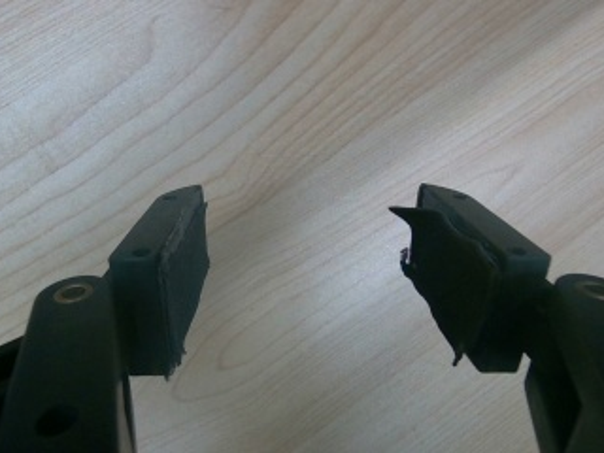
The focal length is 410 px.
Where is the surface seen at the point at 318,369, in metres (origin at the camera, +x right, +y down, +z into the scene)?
(0.006, 0.059, 0.171)

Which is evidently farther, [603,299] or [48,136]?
[48,136]

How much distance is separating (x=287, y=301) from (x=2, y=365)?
11.1 centimetres

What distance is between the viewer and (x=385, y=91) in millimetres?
175

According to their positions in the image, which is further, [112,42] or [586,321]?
[112,42]

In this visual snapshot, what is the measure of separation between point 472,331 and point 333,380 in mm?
99

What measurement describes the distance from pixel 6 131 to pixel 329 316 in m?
0.148

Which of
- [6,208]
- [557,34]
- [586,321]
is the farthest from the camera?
[557,34]

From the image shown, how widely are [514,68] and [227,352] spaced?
17.4cm

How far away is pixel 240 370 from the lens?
0.547 ft

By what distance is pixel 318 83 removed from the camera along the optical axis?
17.0 centimetres

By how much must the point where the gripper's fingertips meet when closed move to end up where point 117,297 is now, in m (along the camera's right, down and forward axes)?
(-0.035, 0.018, -0.030)

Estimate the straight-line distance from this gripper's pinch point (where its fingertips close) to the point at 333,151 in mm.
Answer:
71

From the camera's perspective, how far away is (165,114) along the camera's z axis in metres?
0.161

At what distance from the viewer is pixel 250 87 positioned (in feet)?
0.545

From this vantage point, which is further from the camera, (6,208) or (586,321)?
(6,208)

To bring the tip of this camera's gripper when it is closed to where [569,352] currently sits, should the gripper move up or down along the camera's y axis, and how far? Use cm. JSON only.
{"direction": "down", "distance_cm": 2.5}

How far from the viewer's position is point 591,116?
18.9 cm

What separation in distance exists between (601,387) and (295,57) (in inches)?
5.94

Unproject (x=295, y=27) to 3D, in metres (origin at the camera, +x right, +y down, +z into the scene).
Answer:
(-0.003, -0.082, 0.169)

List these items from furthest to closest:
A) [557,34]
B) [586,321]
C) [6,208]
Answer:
[557,34]
[6,208]
[586,321]

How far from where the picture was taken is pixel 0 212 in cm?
15.2

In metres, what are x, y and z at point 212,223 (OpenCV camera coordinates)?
(-0.036, -0.001, 0.165)

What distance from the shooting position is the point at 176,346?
85 mm

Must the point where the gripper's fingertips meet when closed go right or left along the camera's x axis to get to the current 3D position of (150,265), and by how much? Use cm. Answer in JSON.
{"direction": "left", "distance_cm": 2.9}

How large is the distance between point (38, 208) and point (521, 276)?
0.164 meters

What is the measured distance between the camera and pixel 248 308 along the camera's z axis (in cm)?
16.7
